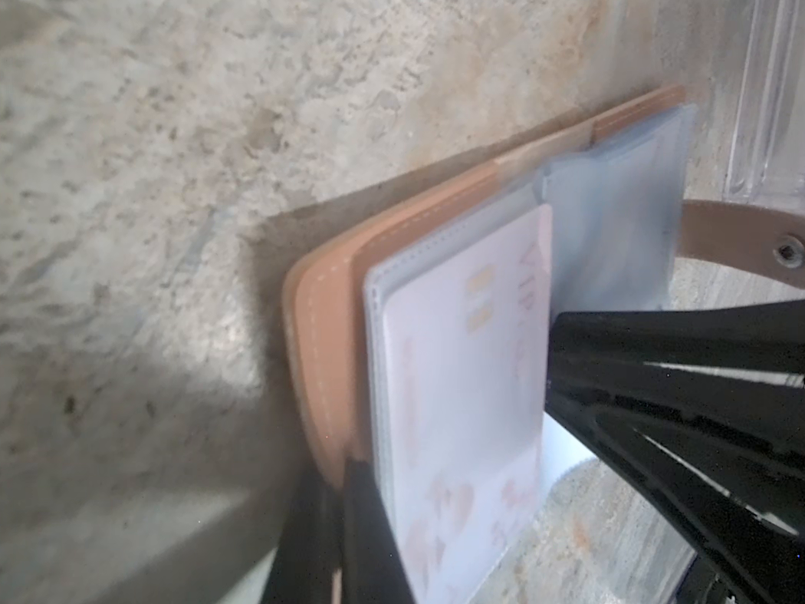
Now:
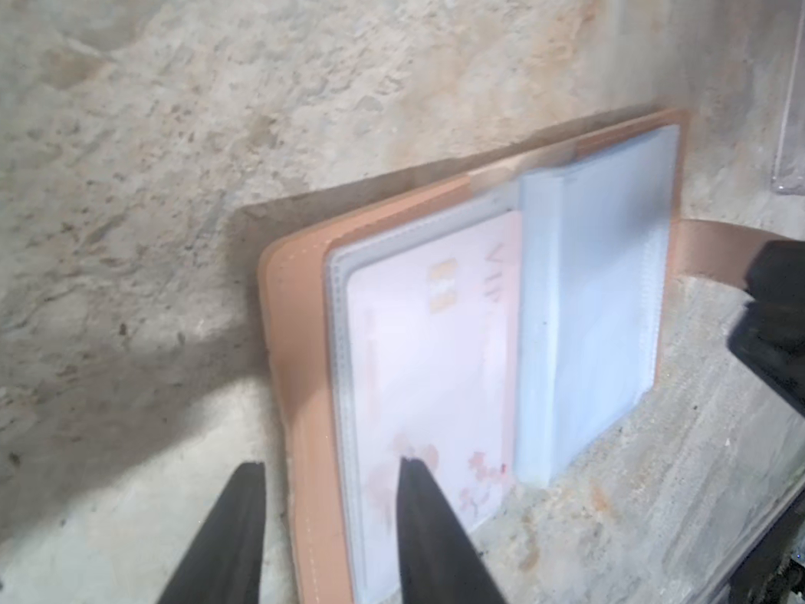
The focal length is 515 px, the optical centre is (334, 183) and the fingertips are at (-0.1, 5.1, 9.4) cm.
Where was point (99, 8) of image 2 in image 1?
out of view
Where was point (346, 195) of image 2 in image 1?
[358, 205]
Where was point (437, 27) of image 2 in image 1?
[458, 14]
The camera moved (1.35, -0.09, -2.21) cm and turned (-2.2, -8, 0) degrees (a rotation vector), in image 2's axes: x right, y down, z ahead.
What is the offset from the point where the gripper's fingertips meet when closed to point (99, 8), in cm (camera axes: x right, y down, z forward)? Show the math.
In image 1: out of view, so can't triangulate
Estimated depth ~ 7.7 cm
Right of the camera = (x - centre x) * depth / focal length = (99 - 334) * 7.7 / 515 = -3.5 cm
Down from the camera = (y - centre y) * depth / focal length = (8 - 183) * 7.7 / 515 = -2.6 cm
From the fingertips = (right, down, depth) - fingertips = (-3.5, -2.6, 7.7) - (-0.1, 5.1, 9.4) = (-3.4, -7.7, -1.7) cm
If I closed now, would that point be between the fingertips? no
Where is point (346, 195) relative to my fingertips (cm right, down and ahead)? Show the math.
In image 1: (358, 205)
Lens distortion: small
Without the rotation = (358, 205) rotated by (2.2, 8, 0) degrees = (431, 185)
Shift in x = 431 - 346 = 85 px
Pixels from centre = 431 - 334 = 97 px
Depth = (focal length * move right - pixels from centre * move ahead) / shift = (515 * 1.35 - 97 * (-2.21)) / 85 = (695.25 - (-214.37)) / 85 = 909.62 / 85 = 10.7 cm
Right of the camera = (x - centre x) * depth / focal length = (346 - 334) * 10.7 / 515 = 0.2 cm
Down from the camera = (y - centre y) * depth / focal length = (195 - 183) * 10.7 / 515 = 0.2 cm
From the fingertips = (right, down, depth) - fingertips = (0.2, 0.2, 10.7) - (-0.1, 5.1, 9.4) = (0.3, -4.9, 1.3) cm
If I closed now, would that point be between the fingertips? no
